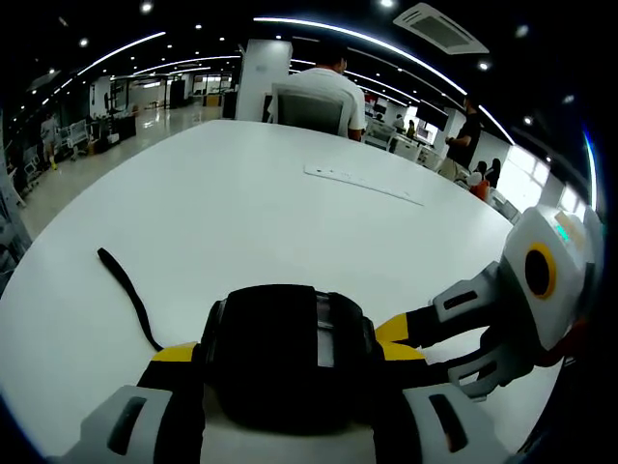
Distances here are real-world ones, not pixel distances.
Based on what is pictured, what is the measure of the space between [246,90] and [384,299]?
4813 mm

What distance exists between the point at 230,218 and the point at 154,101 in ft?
20.579

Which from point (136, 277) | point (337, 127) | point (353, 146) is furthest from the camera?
point (337, 127)

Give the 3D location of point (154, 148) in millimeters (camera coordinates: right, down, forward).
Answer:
(-385, -252, 397)

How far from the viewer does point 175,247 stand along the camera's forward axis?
0.601 ft

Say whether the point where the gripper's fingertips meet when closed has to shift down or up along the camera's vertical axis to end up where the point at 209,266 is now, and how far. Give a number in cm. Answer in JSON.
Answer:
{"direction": "up", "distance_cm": 3.7}

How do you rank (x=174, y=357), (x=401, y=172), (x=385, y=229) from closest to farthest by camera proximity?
(x=174, y=357), (x=385, y=229), (x=401, y=172)

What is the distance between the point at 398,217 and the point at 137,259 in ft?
1.198

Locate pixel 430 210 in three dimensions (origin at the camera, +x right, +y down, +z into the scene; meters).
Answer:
(0.273, -0.070, 0.363)

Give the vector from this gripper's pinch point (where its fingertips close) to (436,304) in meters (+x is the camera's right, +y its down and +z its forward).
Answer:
(0.095, -0.015, 0.004)

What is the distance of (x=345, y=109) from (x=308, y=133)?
0.374 meters

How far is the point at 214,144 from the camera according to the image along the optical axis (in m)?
0.433

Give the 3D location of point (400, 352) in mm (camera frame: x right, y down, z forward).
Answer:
(48, 52, 80)

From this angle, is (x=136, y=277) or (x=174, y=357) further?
(x=136, y=277)

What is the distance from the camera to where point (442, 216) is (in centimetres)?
36.2

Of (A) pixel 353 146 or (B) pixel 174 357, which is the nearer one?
(B) pixel 174 357

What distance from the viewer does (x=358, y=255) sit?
0.221 m

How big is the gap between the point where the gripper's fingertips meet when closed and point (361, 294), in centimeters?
8.7

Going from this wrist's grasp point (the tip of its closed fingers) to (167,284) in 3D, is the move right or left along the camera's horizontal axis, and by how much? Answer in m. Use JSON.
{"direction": "left", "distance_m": 0.122}

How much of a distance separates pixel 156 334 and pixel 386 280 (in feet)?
0.721

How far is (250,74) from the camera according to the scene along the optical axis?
3205mm

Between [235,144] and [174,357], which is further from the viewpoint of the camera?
[235,144]

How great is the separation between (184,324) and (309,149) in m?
0.486

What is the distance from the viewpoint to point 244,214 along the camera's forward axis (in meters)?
0.242

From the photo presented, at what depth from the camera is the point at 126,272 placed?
147 mm

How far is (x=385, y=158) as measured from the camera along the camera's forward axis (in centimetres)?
60.5

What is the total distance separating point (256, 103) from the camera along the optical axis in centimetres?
370.1
